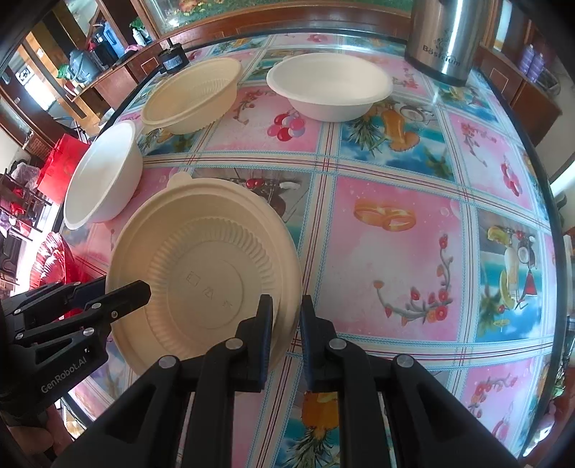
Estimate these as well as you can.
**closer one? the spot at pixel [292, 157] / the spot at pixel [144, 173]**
the spot at pixel [292, 157]

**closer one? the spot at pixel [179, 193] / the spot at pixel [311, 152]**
the spot at pixel [179, 193]

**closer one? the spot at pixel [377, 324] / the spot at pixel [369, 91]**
the spot at pixel [377, 324]

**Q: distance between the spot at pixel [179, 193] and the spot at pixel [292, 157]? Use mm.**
~107 mm

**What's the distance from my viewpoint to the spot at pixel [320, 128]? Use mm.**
~203 mm

